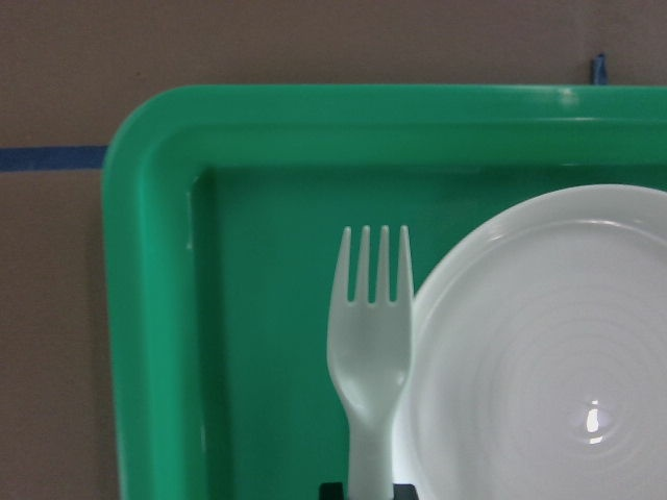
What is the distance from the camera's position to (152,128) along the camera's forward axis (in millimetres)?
168

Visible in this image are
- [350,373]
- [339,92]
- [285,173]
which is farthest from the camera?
[285,173]

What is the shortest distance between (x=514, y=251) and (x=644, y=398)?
0.084 metres

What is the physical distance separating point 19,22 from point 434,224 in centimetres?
19.2

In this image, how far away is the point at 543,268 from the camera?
0.651ft

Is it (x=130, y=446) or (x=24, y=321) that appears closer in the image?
(x=130, y=446)

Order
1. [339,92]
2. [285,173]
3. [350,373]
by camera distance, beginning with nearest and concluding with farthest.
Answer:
[350,373] → [339,92] → [285,173]

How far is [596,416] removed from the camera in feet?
0.661

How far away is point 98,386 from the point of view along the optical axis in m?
0.204

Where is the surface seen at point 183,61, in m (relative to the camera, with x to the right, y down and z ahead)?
(-0.063, -0.080, 0.202)

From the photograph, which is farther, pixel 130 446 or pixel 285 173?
pixel 285 173

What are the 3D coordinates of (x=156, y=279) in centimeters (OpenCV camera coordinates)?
(-6.4, 1.0, 17.6)

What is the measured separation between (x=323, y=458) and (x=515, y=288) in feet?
0.351

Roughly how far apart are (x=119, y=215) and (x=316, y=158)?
7.6cm

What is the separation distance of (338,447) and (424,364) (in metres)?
0.051

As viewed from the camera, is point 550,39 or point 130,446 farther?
point 550,39

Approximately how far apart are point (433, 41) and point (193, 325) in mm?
156

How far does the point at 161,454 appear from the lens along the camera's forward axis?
0.173 metres

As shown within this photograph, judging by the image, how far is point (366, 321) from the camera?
0.162m

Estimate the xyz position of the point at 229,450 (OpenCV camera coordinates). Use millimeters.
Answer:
(-43, 82, 200)

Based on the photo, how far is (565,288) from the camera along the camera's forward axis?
0.200m

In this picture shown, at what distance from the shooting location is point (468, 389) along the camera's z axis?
7.82 inches

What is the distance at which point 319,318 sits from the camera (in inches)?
7.94
